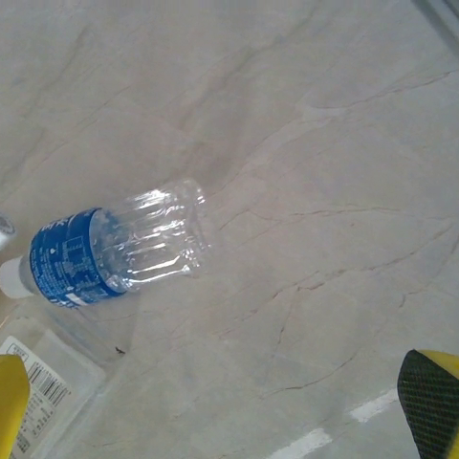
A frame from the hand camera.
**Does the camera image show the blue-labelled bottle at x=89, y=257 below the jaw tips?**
no

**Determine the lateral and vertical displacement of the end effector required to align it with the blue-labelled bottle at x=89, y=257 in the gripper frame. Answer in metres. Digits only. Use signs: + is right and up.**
(-0.076, -0.047)

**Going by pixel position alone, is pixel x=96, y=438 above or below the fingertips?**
below

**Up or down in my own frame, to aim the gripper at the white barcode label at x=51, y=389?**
down

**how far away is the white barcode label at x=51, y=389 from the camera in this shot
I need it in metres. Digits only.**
0.271

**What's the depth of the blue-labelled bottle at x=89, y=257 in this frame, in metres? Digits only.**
0.236

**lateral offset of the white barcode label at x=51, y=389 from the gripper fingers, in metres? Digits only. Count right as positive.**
-0.115

